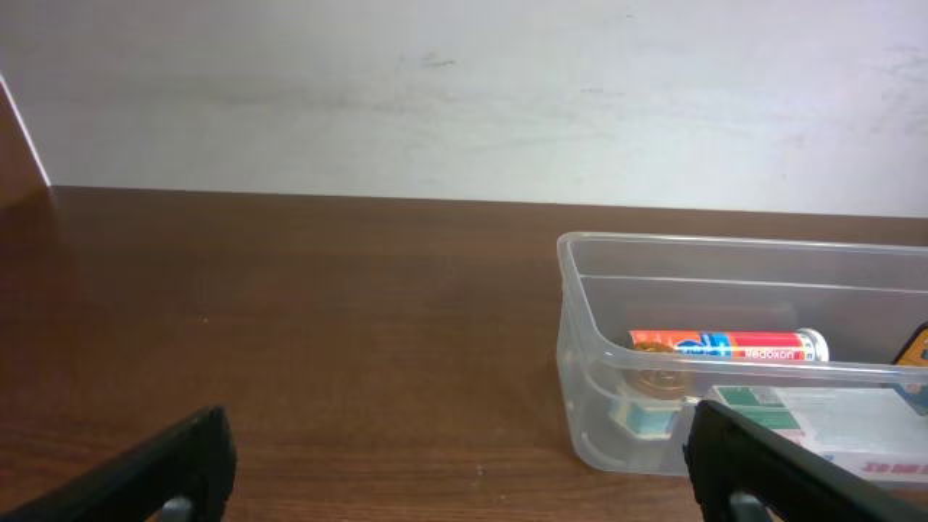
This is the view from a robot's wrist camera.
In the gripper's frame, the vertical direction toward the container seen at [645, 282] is down.
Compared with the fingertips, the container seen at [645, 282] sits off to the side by 134 mm to the right.
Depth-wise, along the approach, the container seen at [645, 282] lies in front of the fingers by 237 mm.
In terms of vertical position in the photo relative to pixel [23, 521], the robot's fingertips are further up.
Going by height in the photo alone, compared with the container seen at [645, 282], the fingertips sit lower.
